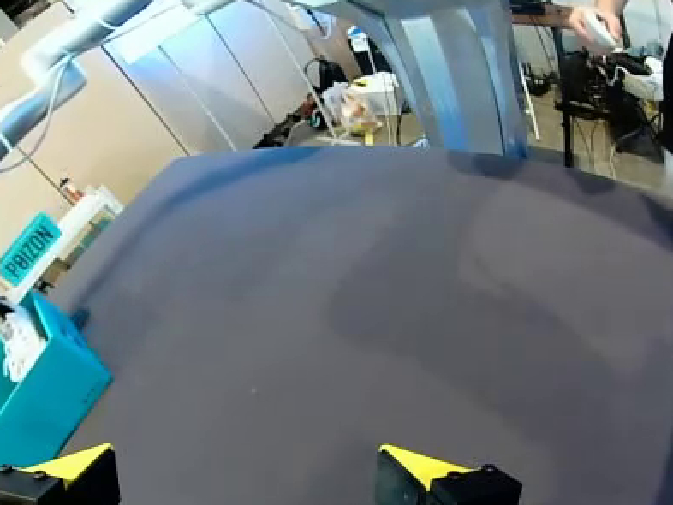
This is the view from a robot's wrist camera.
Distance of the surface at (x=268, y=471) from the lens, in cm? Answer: 32.4
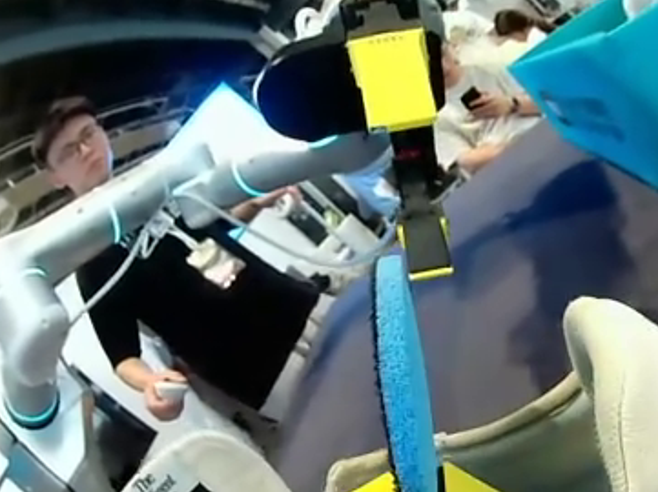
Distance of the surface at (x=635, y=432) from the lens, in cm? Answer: 4.8
